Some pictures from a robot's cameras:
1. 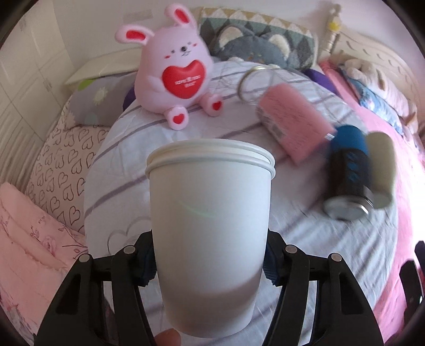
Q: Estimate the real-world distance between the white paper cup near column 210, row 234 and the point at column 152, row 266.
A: Estimated: 0.043 meters.
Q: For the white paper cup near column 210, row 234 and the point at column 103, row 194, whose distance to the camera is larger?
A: The point at column 103, row 194 is deeper.
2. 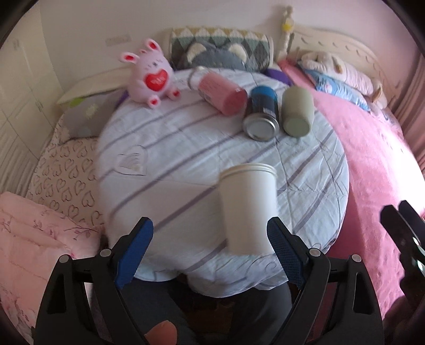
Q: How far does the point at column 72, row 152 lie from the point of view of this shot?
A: The point at column 72, row 152 sits about 0.806 meters away.
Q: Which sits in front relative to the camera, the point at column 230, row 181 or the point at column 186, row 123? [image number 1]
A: The point at column 230, row 181, I think.
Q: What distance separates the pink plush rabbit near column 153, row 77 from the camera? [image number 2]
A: Its depth is about 0.296 meters.
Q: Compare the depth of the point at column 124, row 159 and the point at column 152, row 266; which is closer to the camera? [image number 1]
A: The point at column 152, row 266 is closest.
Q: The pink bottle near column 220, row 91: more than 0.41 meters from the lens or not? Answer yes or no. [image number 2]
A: no
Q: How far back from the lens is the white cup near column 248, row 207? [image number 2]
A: Maybe 0.163 meters.
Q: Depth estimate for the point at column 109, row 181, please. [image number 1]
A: 0.168 meters.
